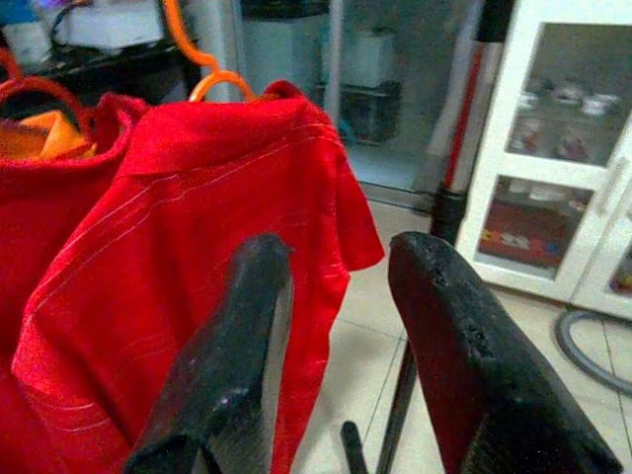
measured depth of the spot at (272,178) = 36.1 centimeters
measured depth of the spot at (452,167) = 36.3 centimeters
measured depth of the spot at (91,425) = 27.2 centimeters
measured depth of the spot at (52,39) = 107.7 centimeters
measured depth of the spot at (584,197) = 104.0 centimeters
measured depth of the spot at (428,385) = 7.7 centimeters
